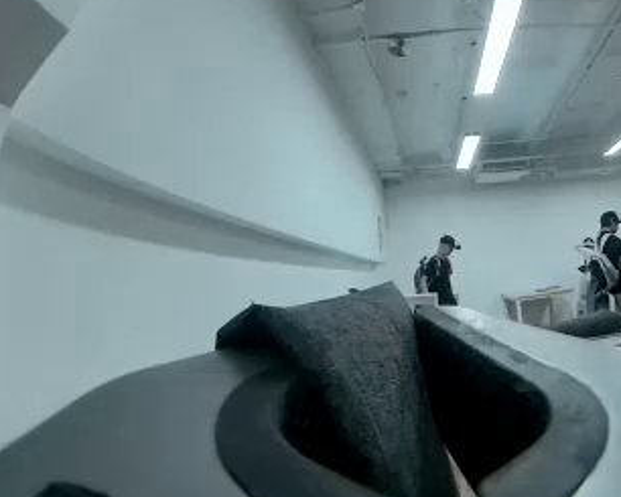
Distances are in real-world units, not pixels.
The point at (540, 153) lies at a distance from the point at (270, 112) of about 4.68m.
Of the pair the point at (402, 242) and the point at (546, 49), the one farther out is the point at (402, 242).
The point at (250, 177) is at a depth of 1.46m.
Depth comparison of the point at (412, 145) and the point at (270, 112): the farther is the point at (412, 145).
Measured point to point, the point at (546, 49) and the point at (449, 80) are 1.14m apart.
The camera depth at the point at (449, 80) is 2.73m.
